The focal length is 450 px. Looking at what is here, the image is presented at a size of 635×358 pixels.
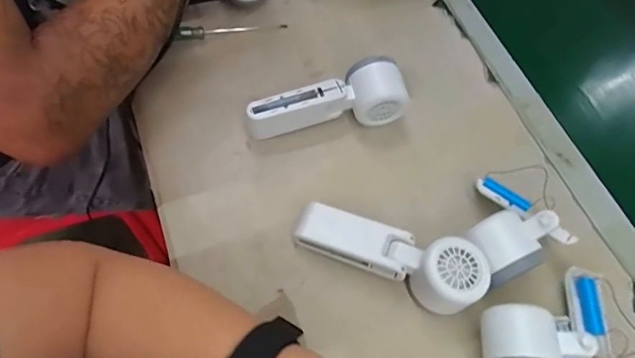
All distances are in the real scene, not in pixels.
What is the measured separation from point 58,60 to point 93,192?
0.317 m

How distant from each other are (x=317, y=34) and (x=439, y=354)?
368mm

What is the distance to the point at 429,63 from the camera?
51.7 cm

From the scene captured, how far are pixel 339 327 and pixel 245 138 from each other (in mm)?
207

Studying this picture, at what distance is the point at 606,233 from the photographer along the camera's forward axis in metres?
0.453

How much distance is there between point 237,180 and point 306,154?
0.077 metres

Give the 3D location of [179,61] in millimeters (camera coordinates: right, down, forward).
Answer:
(-147, -126, 480)

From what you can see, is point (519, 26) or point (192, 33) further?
point (519, 26)

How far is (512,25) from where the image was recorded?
1.429 metres

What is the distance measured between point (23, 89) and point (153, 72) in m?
0.144

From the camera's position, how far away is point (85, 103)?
0.373m

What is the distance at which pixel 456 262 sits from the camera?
0.375 metres

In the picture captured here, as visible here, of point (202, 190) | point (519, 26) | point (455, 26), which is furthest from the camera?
point (519, 26)

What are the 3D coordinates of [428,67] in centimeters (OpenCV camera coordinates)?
(12.8, -12.8, 51.5)

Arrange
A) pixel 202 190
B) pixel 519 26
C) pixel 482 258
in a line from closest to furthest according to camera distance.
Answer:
pixel 482 258 < pixel 202 190 < pixel 519 26

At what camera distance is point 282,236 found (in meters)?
0.417

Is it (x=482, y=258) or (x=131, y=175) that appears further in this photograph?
(x=131, y=175)

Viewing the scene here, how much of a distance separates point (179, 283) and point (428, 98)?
32.9 cm

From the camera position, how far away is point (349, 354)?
37.9 centimetres

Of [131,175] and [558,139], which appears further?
[131,175]

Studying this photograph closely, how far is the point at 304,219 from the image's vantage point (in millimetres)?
405

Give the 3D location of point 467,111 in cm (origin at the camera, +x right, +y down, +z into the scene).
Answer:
(16.7, -7.5, 49.7)

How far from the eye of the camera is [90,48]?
1.184ft
